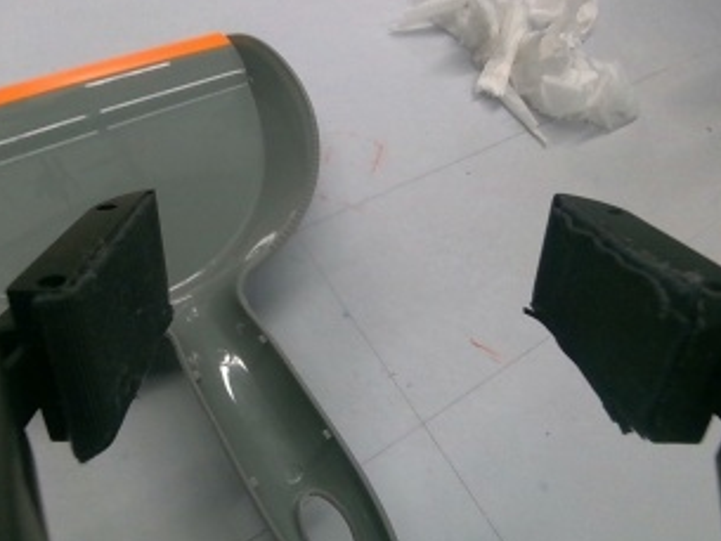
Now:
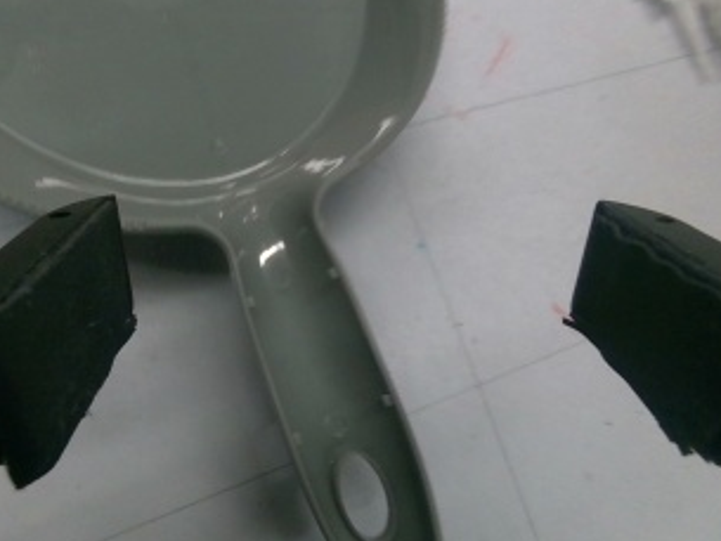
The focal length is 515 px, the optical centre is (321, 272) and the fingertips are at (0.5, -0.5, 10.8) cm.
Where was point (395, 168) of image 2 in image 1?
[311, 258]
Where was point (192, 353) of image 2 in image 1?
[161, 446]
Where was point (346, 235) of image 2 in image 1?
[279, 317]
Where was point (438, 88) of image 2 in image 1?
[333, 190]
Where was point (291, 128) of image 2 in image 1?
[219, 239]
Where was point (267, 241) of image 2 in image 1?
[207, 330]
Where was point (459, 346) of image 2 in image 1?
[398, 392]
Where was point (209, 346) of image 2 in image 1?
[175, 436]
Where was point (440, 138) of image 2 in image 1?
[344, 227]
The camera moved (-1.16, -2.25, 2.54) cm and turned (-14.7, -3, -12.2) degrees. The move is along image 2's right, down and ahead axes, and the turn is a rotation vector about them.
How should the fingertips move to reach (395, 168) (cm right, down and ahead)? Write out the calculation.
Match in image 1: (311, 258)
Lens distortion: small
With the camera's turn undone = (311, 258) rotated by (14.7, 3, 12.2) degrees = (356, 124)
Parallax in y = 124 - 168 = -44 px
Pixels from centre = 124 - 272 = -148 px
Depth = (focal length * move down - pixels from centre * move ahead) / parallax = (515 * (-2.25) - (-148) * 2.54) / (-44) = (-1158.75 - (-375.92)) / (-44) = -782.83 / (-44) = 17.8 cm
Right of the camera = (x - centre x) * depth / focal length = (395 - 321) * 17.8 / 515 = 2.6 cm
Down from the camera = (y - centre y) * depth / focal length = (168 - 272) * 17.8 / 515 = -3.6 cm
From the fingertips = (right, down, depth) - fingertips = (2.6, -3.6, 17.8) - (0.5, -0.5, 10.8) = (2.1, -3.1, 7.0) cm
Between the fingers? no
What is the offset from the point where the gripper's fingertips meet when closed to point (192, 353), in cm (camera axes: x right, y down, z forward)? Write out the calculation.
Match in image 1: (161, 446)
Lens distortion: small
With the camera's turn undone = (161, 446) rotated by (14.7, 3, 12.2) degrees = (179, 275)
Parallax in y = 275 - 353 = -78 px
Pixels from centre = 275 - 272 = 3 px
Depth = (focal length * move down - pixels from centre * move ahead) / parallax = (515 * (-2.25) - 3 * 2.54) / (-78) = (-1158.75 - 7.62) / (-78) = -1166.37 / (-78) = 15.0 cm
Right of the camera = (x - centre x) * depth / focal length = (192 - 321) * 15.0 / 515 = -3.8 cm
Down from the camera = (y - centre y) * depth / focal length = (353 - 272) * 15.0 / 515 = 2.4 cm
From the fingertips = (right, down, depth) - fingertips = (-3.8, 2.4, 15.0) - (0.5, -0.5, 10.8) = (-4.3, 2.9, 4.2) cm
Between the fingers? no
